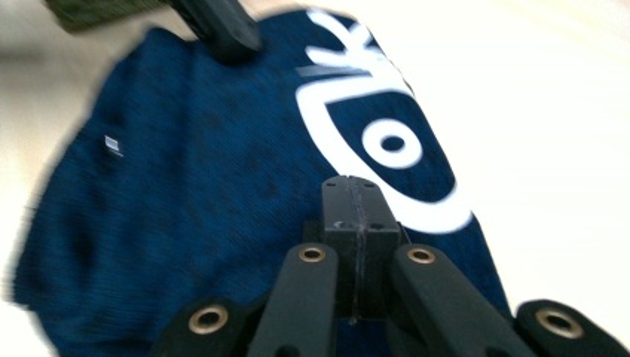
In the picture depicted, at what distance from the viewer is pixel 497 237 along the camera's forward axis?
0.496ft

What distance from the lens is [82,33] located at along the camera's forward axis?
0.258 m

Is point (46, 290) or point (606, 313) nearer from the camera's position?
point (46, 290)

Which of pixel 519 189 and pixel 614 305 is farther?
pixel 519 189

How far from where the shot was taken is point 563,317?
5.5 centimetres

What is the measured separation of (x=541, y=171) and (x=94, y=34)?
1.075 feet

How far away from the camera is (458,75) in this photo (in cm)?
21.5

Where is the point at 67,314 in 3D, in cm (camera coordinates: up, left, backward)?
(-4.3, 7.7, -10.0)

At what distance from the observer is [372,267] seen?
7.7cm

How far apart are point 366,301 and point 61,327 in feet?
0.303

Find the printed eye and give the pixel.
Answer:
(394,145)

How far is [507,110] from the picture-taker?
197 mm

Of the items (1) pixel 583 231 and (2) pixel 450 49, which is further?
(2) pixel 450 49

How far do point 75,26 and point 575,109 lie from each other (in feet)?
1.191

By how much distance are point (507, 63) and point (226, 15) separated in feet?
0.620

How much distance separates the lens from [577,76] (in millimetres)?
214

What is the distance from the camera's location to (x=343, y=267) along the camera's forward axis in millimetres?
77

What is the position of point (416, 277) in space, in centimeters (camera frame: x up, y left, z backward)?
(-1.9, -2.0, -6.3)
